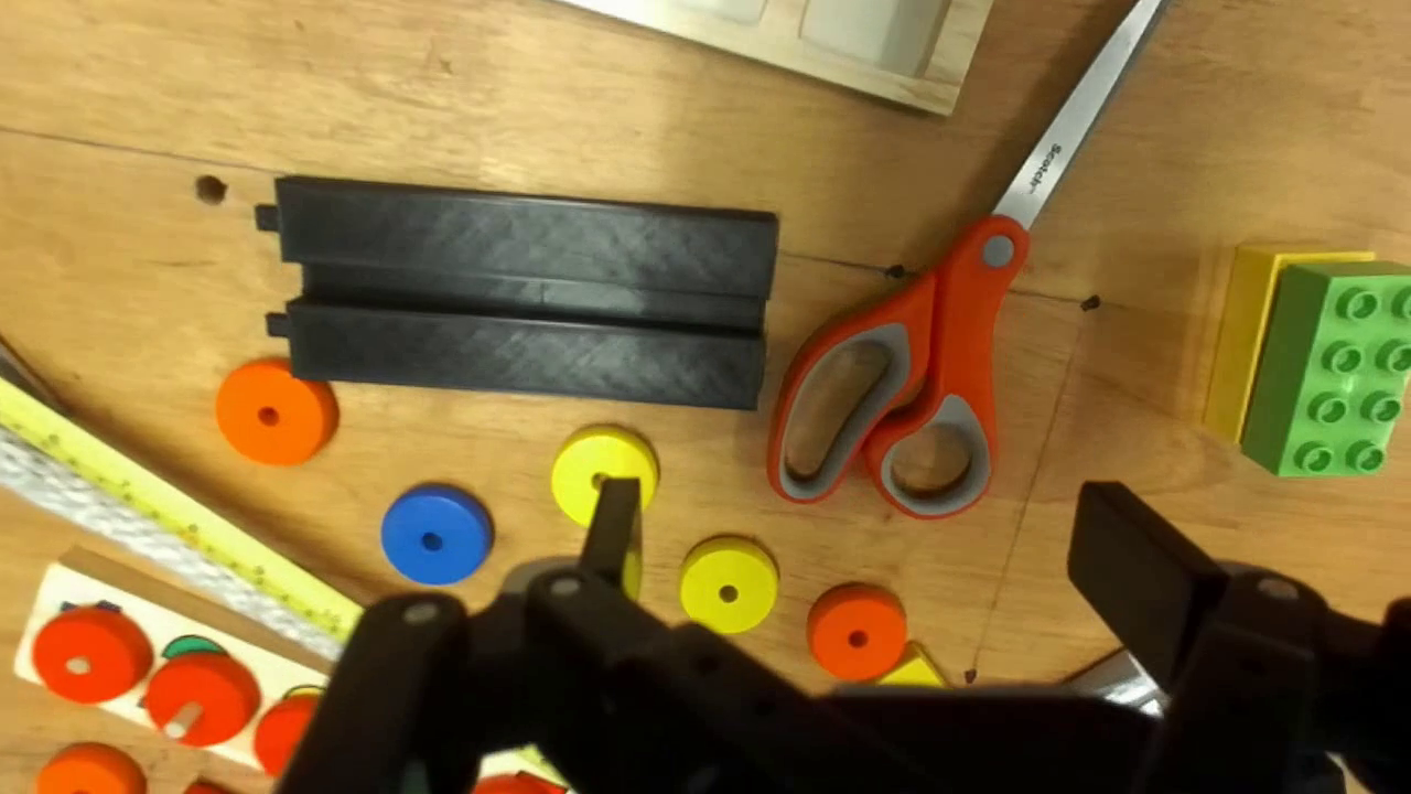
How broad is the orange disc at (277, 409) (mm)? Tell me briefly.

Approximately 37 millimeters.

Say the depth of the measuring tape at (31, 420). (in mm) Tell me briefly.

The measuring tape at (31, 420) sits about 263 millimeters away.

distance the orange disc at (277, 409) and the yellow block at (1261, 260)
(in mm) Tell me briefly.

Somewhere around 324 millimeters.

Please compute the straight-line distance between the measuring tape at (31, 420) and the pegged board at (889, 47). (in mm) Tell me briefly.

Around 296 millimeters.

